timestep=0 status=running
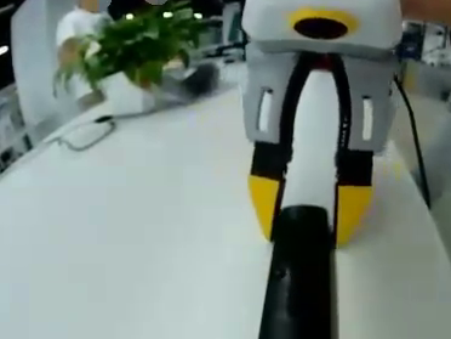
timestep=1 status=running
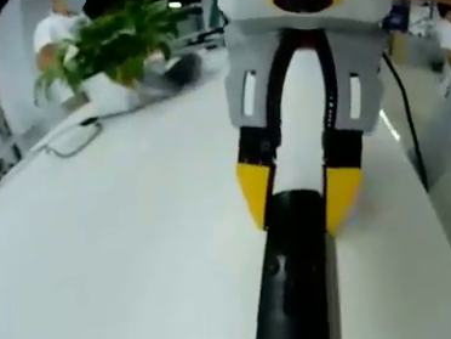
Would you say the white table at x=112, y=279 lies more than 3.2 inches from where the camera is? yes
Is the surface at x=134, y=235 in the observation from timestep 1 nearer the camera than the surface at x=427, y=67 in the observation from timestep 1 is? yes
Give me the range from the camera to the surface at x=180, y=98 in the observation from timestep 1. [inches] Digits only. 22.2
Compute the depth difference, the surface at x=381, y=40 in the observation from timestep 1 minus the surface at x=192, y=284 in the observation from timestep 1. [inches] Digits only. -2.3
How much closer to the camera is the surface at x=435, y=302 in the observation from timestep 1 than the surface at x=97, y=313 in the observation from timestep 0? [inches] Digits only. 2.5
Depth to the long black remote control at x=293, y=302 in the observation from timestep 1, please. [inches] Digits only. 4.5
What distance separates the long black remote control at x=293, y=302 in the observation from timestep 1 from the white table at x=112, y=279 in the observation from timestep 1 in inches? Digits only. 6.3
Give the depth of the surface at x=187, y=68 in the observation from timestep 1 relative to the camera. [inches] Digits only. 25.4
